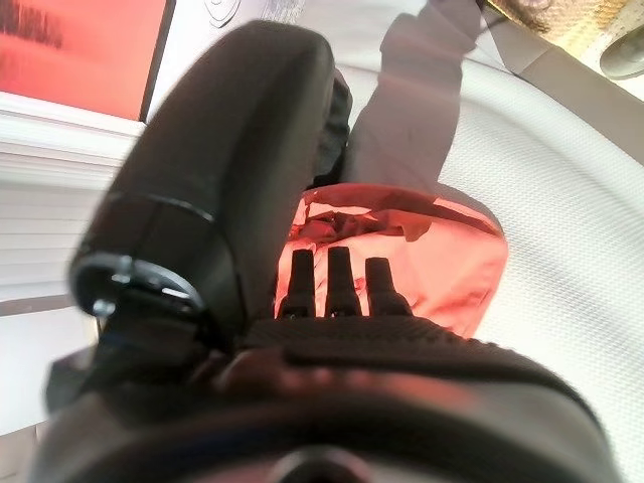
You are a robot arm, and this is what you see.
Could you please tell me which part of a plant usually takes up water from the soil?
The roots
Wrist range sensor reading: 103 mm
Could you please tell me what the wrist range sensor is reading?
The wrist range sensor is reading 103 mm.
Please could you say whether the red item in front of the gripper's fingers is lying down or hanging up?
It is lying down on the pale surface.
Which is closer to the camera if you compare the surface at [411, 196] and the surface at [355, 88]?
The surface at [411, 196].
Does the spot at [443, 265] or the surface at [570, 37] sit farther from the camera?
The surface at [570, 37].
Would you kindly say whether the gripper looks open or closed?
The gripper looks open, with its black fingers extended.
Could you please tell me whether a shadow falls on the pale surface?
Yes, a shadow falls on the pale surface.
